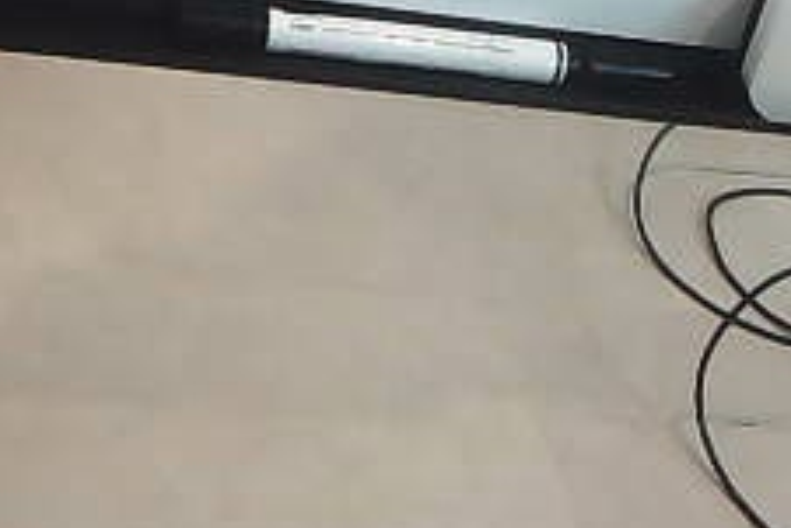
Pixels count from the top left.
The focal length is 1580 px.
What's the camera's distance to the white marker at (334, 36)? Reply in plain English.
Estimated at 21.2 inches.
